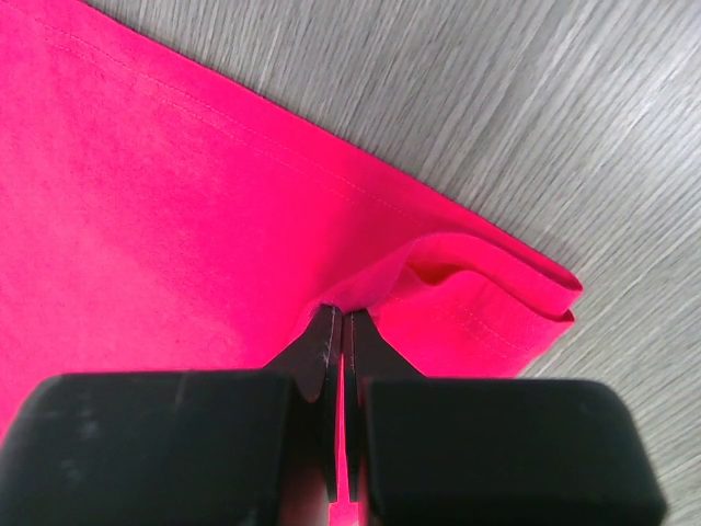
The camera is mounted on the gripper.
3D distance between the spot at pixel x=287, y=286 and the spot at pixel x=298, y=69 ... 9.7 cm
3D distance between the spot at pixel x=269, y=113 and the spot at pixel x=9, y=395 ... 35.2 cm
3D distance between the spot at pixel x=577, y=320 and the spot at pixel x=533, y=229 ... 4.1 cm
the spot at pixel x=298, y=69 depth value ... 15.9 cm
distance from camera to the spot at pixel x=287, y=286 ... 20.8 cm
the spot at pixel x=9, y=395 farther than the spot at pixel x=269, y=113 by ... 18.1 cm
